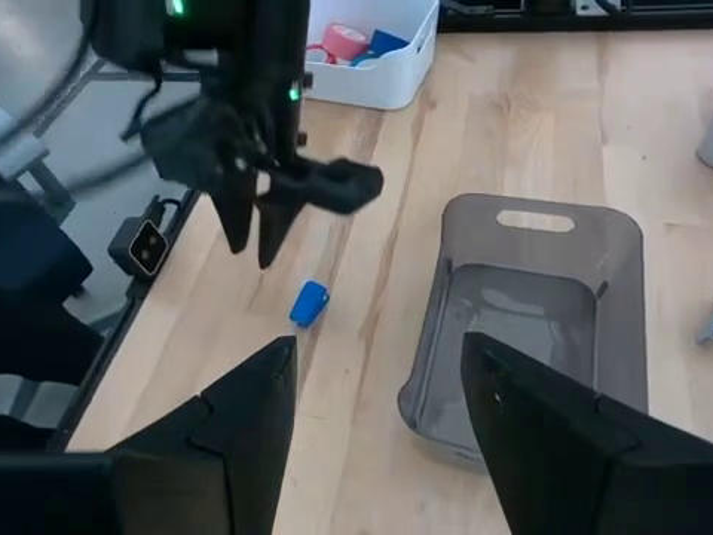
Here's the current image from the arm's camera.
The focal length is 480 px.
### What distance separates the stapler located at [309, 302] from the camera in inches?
16.4

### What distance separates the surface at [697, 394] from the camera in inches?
13.9

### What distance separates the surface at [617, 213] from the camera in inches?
13.9

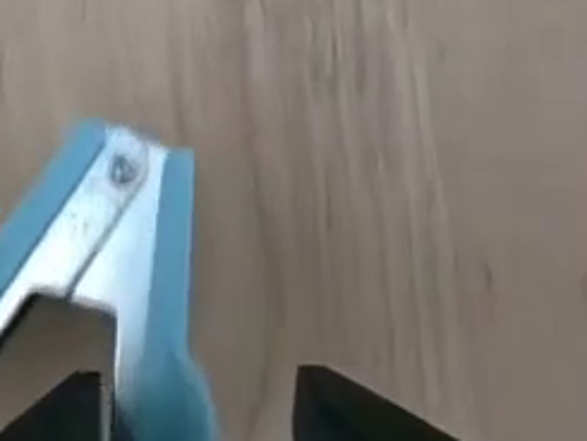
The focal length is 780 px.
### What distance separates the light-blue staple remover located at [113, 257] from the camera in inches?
4.3

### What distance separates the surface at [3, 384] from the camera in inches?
4.8

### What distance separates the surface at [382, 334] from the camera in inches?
5.0

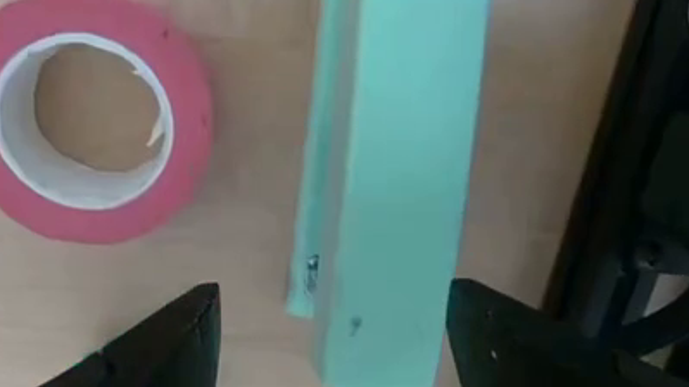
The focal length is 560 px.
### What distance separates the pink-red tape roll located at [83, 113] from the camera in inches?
5.6

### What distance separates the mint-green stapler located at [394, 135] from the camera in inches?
4.8

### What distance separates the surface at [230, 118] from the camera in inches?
5.9

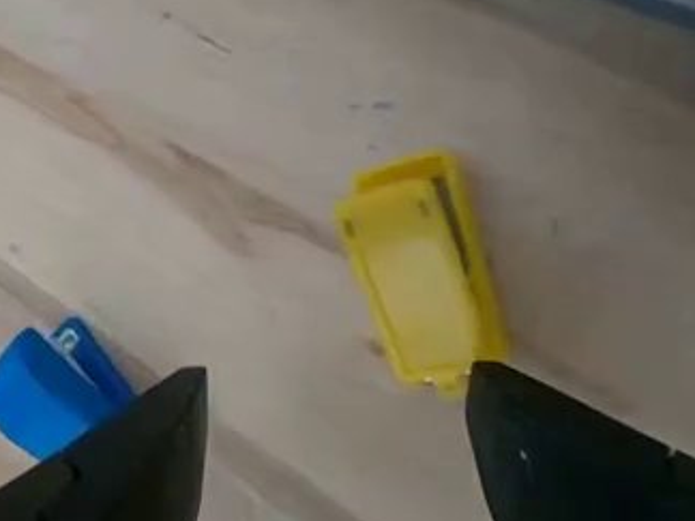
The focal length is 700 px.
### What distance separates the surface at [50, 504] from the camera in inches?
2.3

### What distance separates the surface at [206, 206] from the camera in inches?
5.7

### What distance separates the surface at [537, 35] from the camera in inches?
4.7

